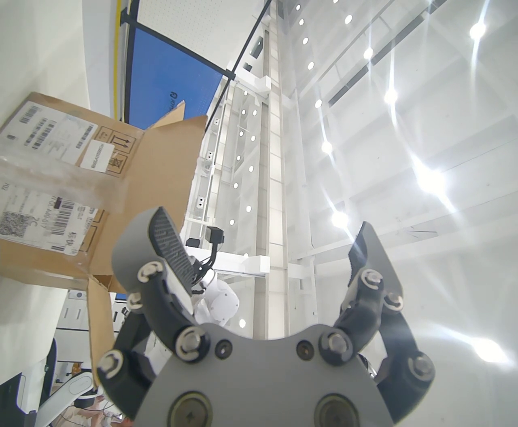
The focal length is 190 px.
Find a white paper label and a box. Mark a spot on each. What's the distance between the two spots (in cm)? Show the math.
White paper label: pixel (98, 155), depth: about 25.3 cm
Box: pixel (153, 162), depth: about 25.9 cm
Gap in the image plane: about 7.7 cm
Depth gap = 25.9 - 25.3 = 0.6 cm
Straight-line distance = sqrt(gap in the image plane^2 + depth gap^2) = sqrt(7.7^2 + 0.6^2) = 7.7 cm
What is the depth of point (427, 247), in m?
3.139
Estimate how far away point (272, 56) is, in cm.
628.4
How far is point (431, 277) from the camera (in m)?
3.016
